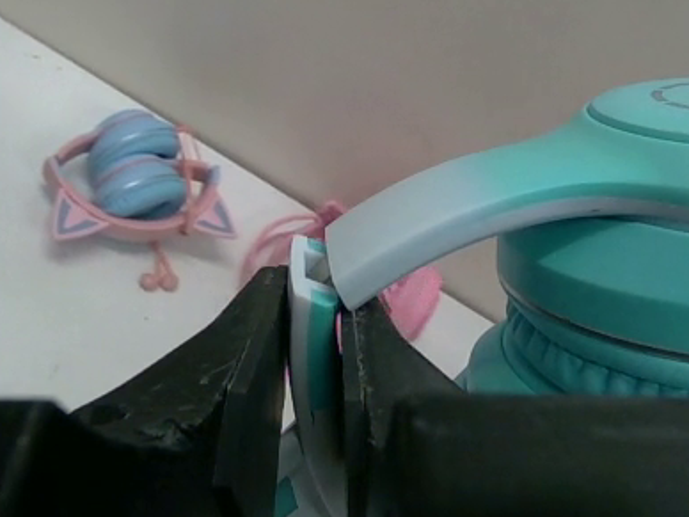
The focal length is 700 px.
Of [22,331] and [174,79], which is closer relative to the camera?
[22,331]

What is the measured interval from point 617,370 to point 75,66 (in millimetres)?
733

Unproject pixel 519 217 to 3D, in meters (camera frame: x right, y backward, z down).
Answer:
(0.029, -0.114, -0.007)

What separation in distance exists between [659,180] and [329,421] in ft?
0.225

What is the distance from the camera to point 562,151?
0.120m

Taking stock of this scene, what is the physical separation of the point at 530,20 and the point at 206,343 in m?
0.577

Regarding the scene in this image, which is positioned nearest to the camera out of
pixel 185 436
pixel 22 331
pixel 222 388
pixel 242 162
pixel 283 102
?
pixel 185 436

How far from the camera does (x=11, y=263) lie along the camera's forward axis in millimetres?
587

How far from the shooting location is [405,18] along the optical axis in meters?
0.623

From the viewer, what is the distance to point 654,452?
1.29 inches

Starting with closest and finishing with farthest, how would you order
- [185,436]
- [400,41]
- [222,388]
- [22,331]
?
[185,436]
[222,388]
[22,331]
[400,41]

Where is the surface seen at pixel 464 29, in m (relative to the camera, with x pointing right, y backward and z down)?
(0.109, -0.620, -0.207)

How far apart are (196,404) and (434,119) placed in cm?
64.9

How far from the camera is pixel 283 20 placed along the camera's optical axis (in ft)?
2.130

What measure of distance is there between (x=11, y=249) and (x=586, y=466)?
63.4cm

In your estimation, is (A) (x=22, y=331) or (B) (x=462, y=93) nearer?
(A) (x=22, y=331)

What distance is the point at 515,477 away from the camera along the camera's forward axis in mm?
32

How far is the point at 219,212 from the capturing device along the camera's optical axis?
0.680 m

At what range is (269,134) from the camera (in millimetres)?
757

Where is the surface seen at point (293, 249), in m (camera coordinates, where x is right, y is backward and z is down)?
(-0.010, -0.133, -0.002)

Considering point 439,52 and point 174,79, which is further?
point 174,79

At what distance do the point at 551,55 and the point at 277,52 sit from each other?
10.24 inches

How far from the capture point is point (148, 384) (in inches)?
3.46
